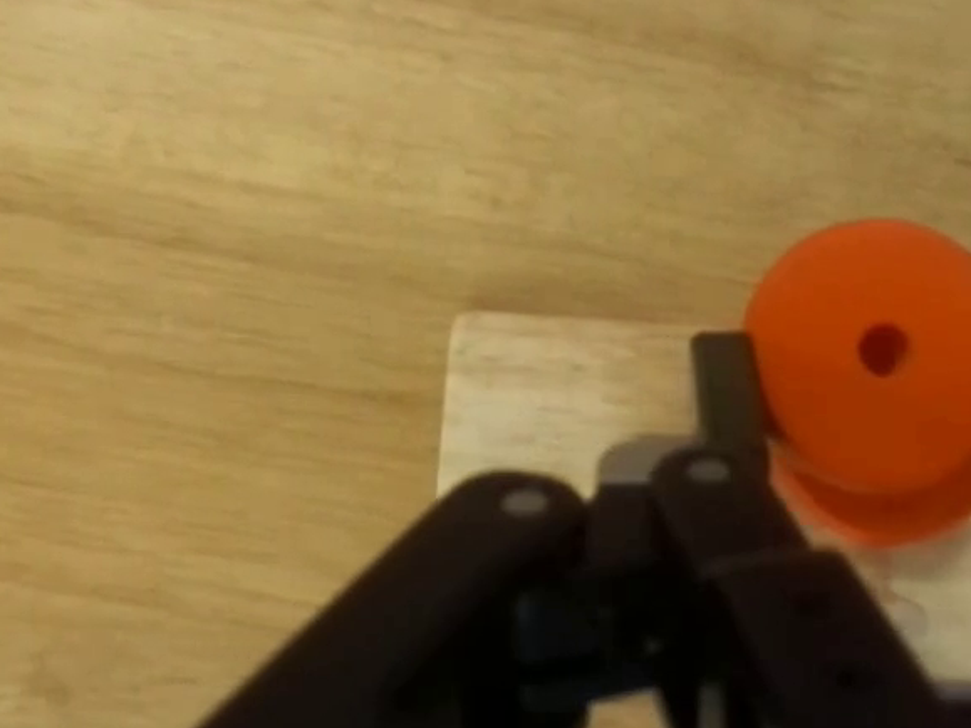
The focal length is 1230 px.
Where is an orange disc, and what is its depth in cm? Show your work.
Pixel: (879, 331)
Edge pixels: (856, 222), (923, 537)
Span in pixels = √((923 − 856)² + (537 − 222)²) = 322 px
Actual span ≈ 4.5 cm
Distance = focal length × actual span / span in pixels = 1230 × 4.5 / 322 = 17.2 cm
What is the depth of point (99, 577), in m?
0.192
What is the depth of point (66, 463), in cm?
19.4
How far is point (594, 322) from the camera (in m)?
0.200
